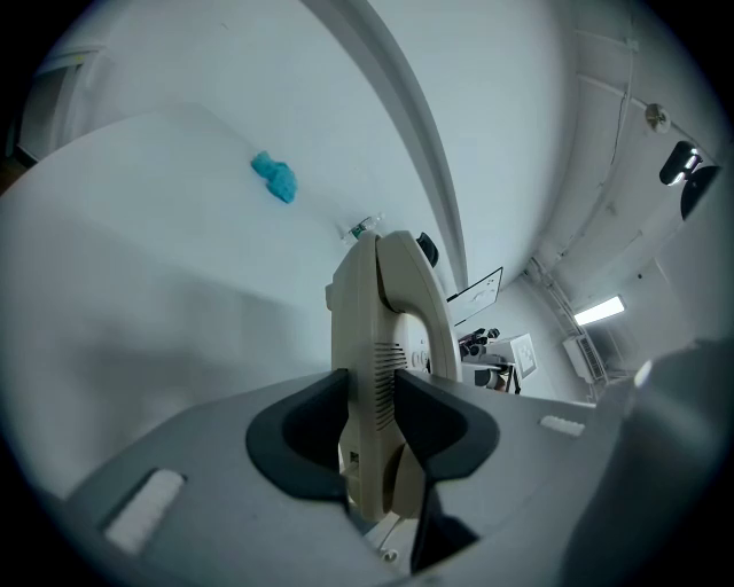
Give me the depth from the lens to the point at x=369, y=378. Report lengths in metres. 0.107
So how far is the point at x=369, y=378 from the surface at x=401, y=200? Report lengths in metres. 1.334
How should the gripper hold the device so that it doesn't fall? Firmly, with even pressure on both sides.
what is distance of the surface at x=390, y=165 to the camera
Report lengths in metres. 0.941
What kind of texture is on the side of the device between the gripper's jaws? It has a row of narrow parallel ridges or slots.
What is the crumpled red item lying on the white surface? The crumpled item on the white surface is blue, not red, and it isn't clear what it is.
